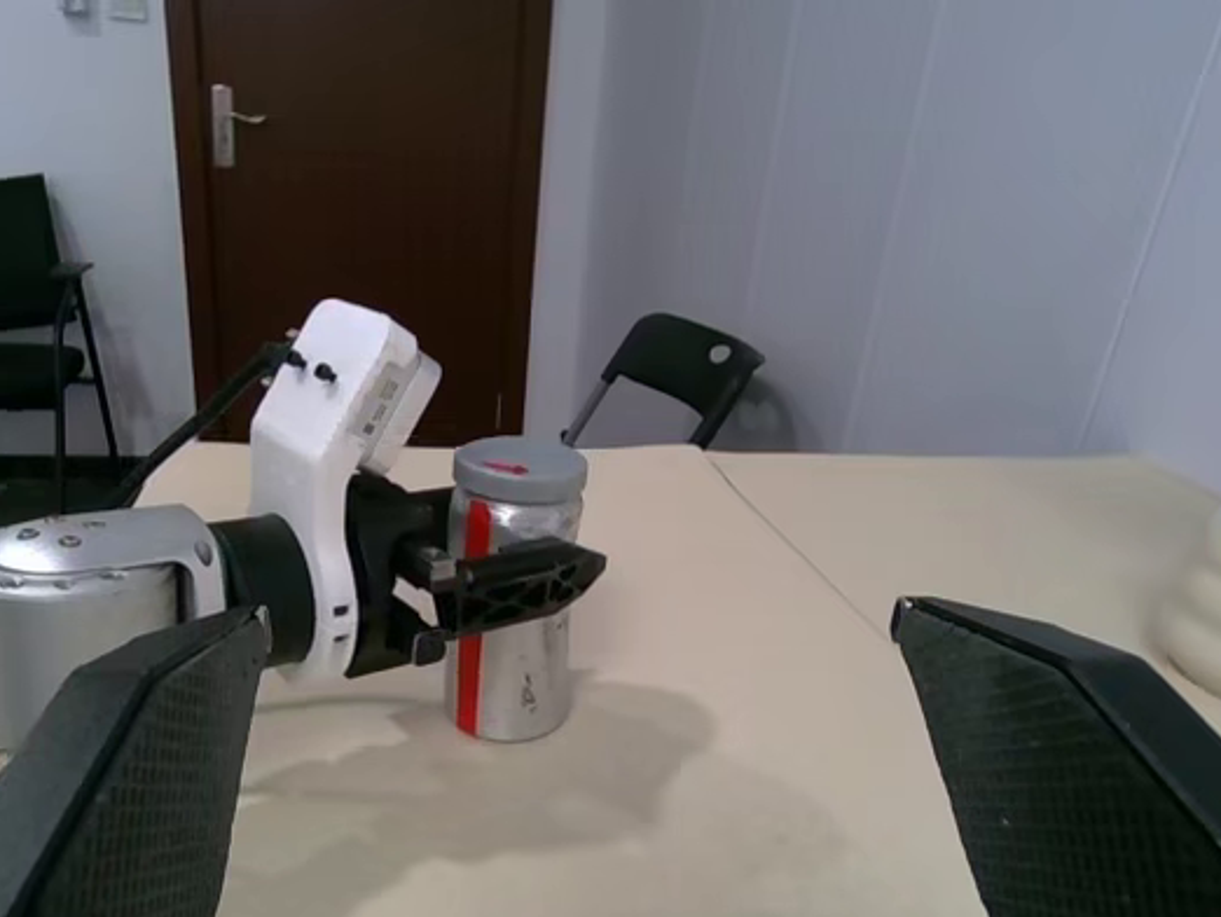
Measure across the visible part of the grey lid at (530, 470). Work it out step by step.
Physical size ~ 4.6 cm
Edge pixels: (454, 466), (584, 474)
Apparent size = sqrt((584 - 454)**2 + (474 - 466)**2) = 130 px
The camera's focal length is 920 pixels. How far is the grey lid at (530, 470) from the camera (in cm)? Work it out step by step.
Distance = focal length * physical size / apparent size = 920 * 4.6 / 130 = 32.6 cm
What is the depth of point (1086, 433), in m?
0.805
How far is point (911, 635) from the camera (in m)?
0.100
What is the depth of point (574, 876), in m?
0.290
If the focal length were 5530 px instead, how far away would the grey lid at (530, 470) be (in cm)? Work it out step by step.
Distance = focal length * physical size / apparent size = 5530 * 4.6 / 130 = 195.7 cm
